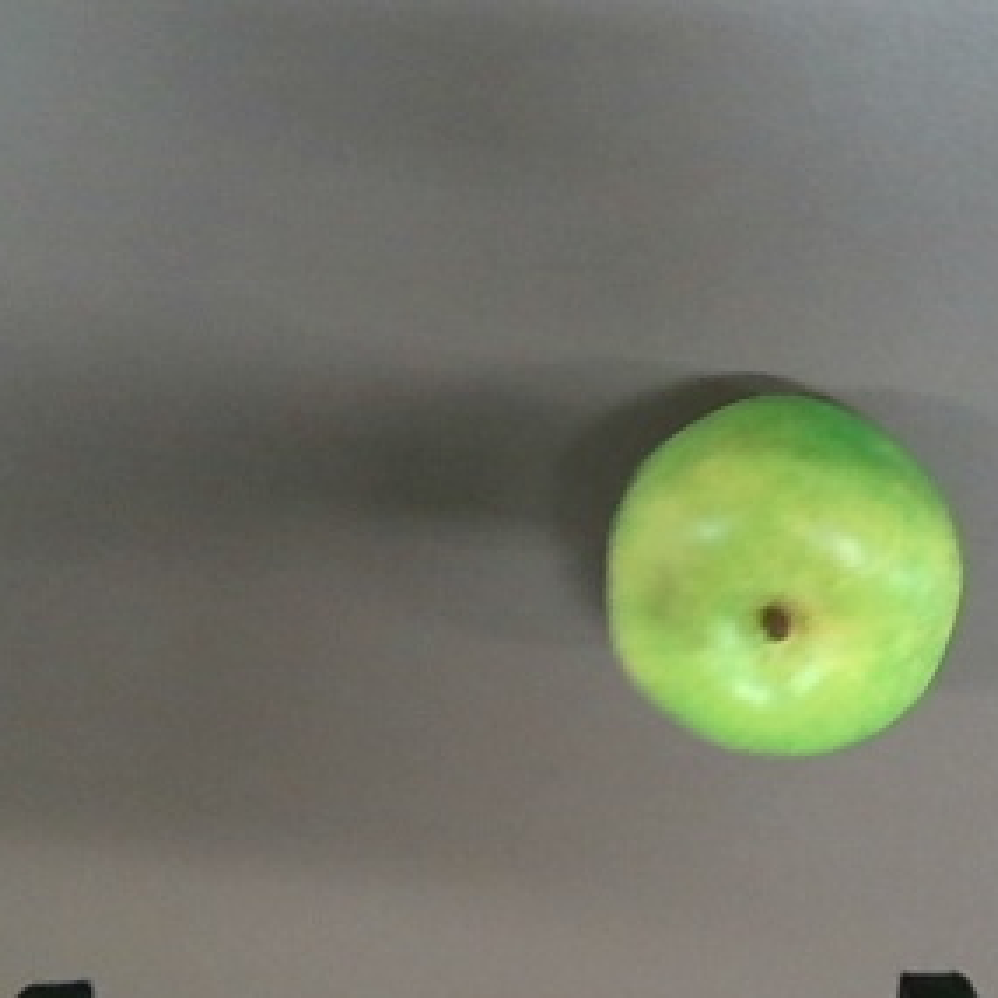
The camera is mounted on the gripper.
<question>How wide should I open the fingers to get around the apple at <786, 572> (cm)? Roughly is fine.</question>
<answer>8</answer>
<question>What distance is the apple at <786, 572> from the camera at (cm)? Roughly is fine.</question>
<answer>30</answer>
